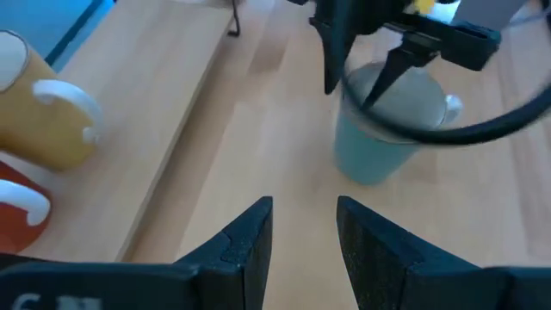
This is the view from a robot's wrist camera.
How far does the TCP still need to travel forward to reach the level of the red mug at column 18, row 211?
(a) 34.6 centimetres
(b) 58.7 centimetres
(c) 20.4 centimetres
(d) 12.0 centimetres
d
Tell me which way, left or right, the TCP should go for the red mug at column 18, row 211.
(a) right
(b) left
b
